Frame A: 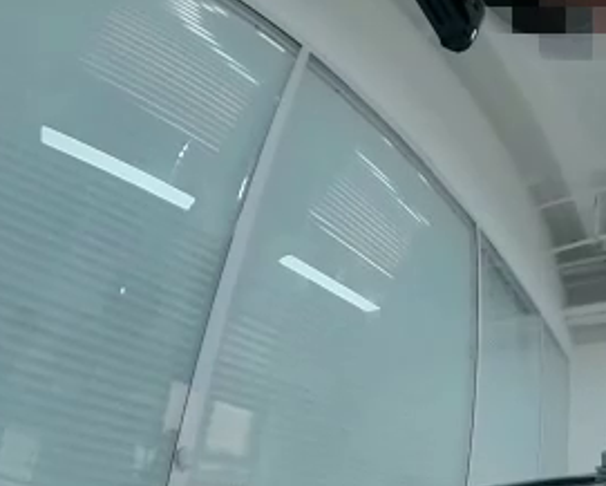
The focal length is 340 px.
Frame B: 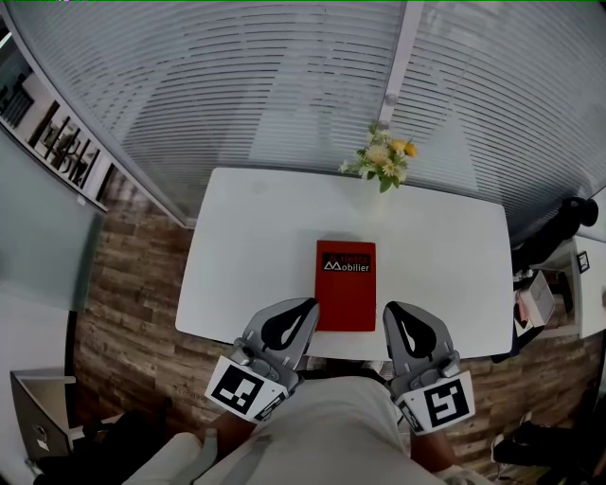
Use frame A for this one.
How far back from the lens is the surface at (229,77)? 84.7cm
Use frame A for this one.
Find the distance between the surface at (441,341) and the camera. 107.4cm
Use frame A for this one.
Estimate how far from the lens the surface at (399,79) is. 154.7cm
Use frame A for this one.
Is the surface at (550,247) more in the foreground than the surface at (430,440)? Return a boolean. False
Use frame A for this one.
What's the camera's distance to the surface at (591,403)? 221.3cm
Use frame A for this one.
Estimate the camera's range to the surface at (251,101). 86.3cm
